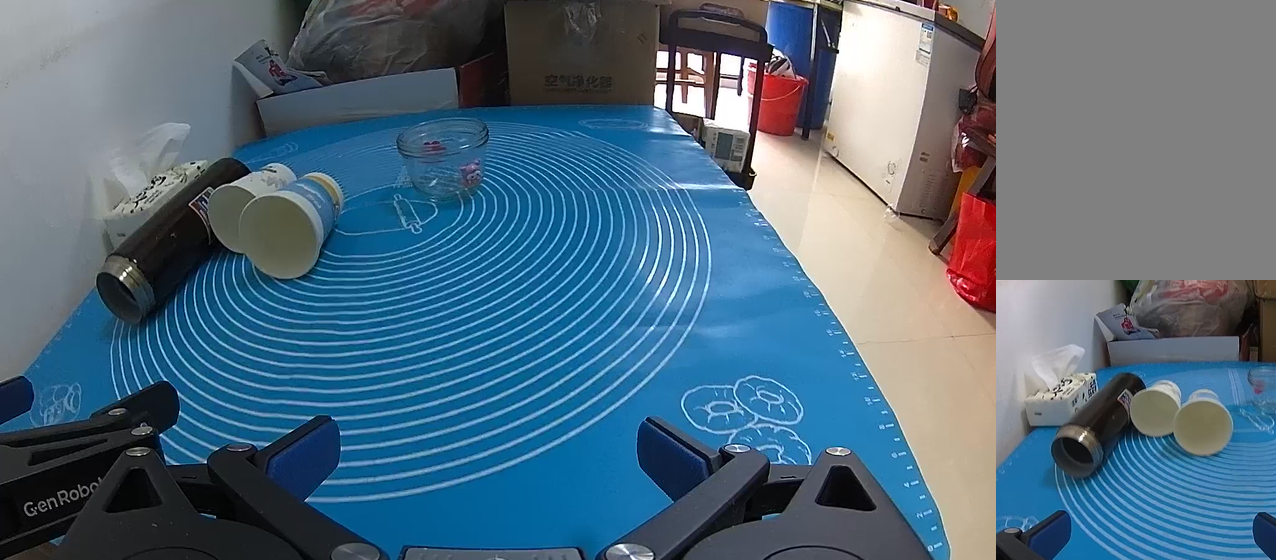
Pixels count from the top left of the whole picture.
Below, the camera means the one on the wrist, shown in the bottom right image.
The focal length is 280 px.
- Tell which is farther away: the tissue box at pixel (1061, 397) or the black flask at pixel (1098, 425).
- The tissue box is farther.
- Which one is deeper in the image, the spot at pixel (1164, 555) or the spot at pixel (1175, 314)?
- the spot at pixel (1175, 314)
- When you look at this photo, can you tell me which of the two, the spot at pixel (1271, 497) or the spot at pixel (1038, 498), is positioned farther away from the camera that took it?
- I'd go with the spot at pixel (1038, 498).
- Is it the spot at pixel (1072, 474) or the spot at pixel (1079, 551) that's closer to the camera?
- The spot at pixel (1079, 551) is nearer.
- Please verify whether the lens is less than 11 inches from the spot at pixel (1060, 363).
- No.
